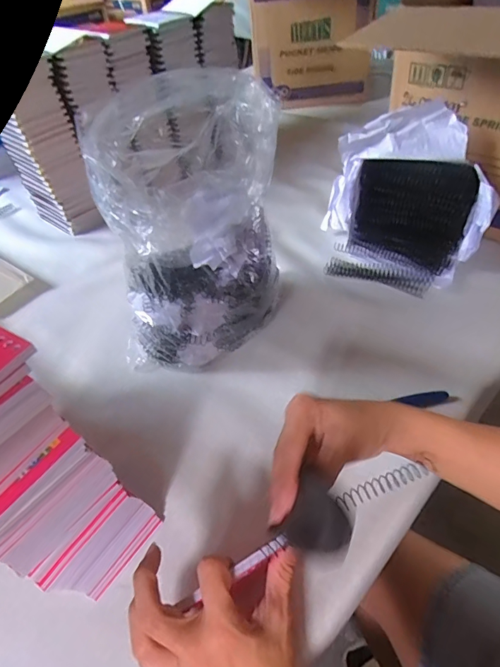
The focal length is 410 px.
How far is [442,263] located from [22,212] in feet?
2.65

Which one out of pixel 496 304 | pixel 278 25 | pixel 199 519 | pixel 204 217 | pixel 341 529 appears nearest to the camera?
pixel 341 529

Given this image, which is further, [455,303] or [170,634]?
[455,303]

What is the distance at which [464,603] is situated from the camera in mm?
462

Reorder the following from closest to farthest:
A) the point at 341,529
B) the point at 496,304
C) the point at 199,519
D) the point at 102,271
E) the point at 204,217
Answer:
the point at 341,529 → the point at 199,519 → the point at 204,217 → the point at 496,304 → the point at 102,271

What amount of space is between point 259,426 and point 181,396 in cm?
10.6

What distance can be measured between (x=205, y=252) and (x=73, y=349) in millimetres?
269

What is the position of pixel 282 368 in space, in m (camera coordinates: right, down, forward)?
(0.040, 0.043, 0.513)

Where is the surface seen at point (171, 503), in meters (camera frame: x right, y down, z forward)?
(-0.076, 0.166, 0.404)

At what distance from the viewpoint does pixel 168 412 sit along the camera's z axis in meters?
0.49

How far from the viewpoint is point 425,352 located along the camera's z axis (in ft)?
1.65

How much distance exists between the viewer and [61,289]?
0.67 m

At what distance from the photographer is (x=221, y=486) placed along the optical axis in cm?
41.4

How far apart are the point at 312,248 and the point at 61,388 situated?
43.1 centimetres

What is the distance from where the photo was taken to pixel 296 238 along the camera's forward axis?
2.330 ft

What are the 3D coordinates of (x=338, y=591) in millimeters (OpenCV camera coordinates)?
(74, 214, 343)

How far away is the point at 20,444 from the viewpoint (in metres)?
0.24

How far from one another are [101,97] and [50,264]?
0.31 m

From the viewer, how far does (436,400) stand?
456 mm

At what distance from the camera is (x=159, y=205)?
44.1 cm

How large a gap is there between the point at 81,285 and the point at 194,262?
0.32m

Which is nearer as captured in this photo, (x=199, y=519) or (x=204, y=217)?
(x=199, y=519)

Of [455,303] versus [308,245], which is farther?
[308,245]
